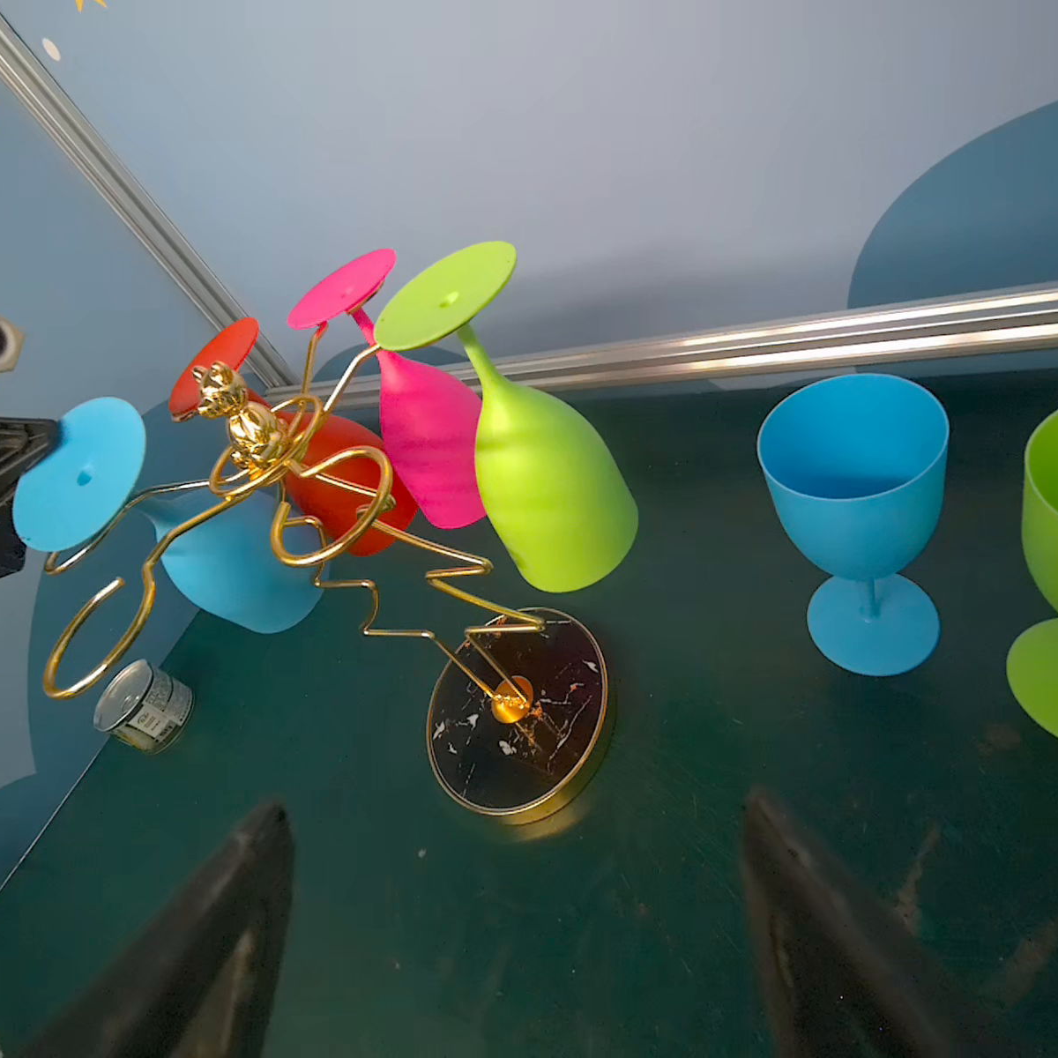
How long is the blue goblet seen at (853, 438) at its longest point? No need to be exact. Answer: I'd guess 181 mm.
What is the direct line distance between the small tin can seen at (142, 711) and the blue goblet seen at (853, 438)? No need to be exact. Answer: Just about 696 mm.
Given the blue goblet seen at (853, 438) and the small tin can, return the one closer to the camera. Answer: That would be the blue goblet.
